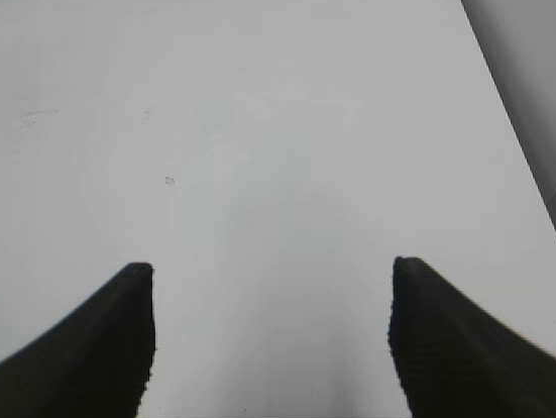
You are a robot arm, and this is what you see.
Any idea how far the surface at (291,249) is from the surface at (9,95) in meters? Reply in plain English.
My estimate is 0.306 metres.
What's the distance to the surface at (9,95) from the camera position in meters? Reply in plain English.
0.468 metres.
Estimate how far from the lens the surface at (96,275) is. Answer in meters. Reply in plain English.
About 0.373 metres.
